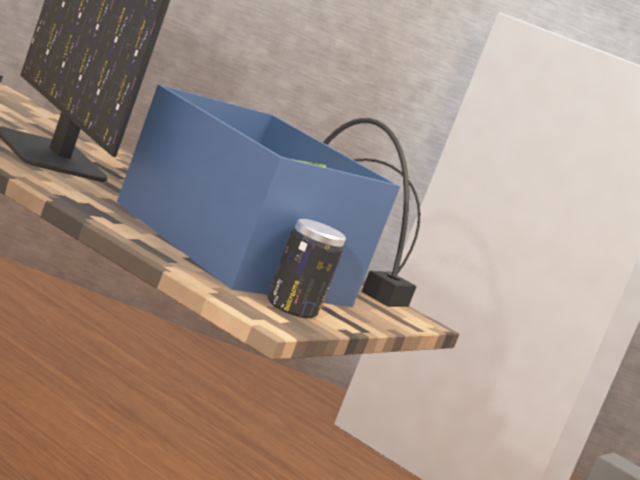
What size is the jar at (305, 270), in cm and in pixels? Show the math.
Real size ≈ 14.8 cm
Edges: (289, 313), (323, 224)
Apparent size = √((323 − 289)² + (313 − 224)²) = 95 px
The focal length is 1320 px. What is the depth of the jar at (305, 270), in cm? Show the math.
Distance from the camera = focal length × real size ÷ apparent size = 1320 × 14.8 ÷ 95 = 205.6 cm
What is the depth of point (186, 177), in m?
2.161
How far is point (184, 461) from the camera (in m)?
3.526
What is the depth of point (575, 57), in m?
3.815
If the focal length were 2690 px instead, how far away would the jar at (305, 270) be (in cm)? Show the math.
Distance from the camera = focal length × real size ÷ apparent size = 2690 × 14.8 ÷ 95 = 419.1 cm
